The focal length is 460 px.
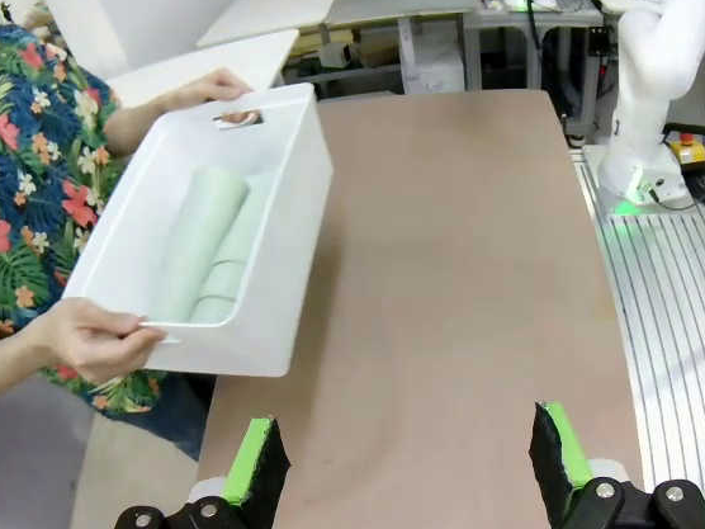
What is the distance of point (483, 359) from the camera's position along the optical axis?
607mm

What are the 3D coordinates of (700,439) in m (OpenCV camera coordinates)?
(0.572, 0.283, 0.563)

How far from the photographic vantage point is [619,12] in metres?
1.492

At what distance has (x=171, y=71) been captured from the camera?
1.521 m

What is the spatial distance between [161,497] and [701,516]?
1791mm

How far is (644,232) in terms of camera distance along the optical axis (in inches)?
33.07

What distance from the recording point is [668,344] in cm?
68.2

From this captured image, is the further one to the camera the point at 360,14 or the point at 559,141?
the point at 360,14

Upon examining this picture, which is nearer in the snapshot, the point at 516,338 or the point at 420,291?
the point at 516,338

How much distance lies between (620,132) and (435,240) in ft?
1.571

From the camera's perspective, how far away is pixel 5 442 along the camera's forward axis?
1.731 meters

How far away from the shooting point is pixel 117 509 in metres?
1.446

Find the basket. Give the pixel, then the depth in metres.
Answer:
(208, 239), 0.547 metres

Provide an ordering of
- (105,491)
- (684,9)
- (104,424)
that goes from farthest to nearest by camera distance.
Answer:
1. (104,424)
2. (105,491)
3. (684,9)

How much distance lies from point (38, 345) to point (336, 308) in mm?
441

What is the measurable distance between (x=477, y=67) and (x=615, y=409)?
1.809 meters

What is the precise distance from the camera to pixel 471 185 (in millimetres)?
820

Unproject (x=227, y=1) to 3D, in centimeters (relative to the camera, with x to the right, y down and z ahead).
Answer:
(-74.5, -154.3, 233.7)
